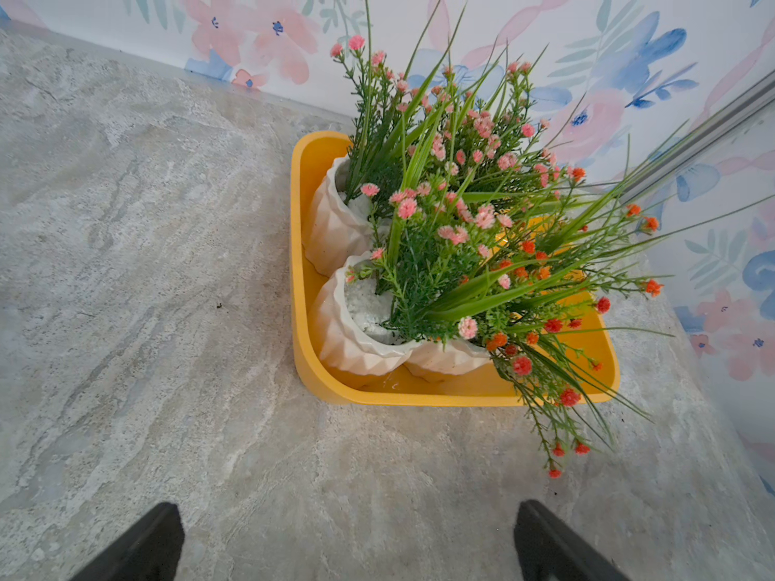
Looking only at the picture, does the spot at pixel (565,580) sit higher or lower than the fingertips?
In the picture, the spot at pixel (565,580) appears lower than the fingertips.
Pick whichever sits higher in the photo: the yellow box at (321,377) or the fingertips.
The yellow box at (321,377) is higher in the photo.
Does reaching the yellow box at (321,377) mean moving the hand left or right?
Aligning the TCP with the yellow box at (321,377) requires a shift to the left.
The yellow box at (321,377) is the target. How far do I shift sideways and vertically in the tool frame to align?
The alignment correction needed for the yellow box at (321,377) in gripper coordinates is 1.9cm to the left and 5.1cm down.
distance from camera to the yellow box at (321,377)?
In camera coordinates, the yellow box at (321,377) has a depth of 23.3cm.
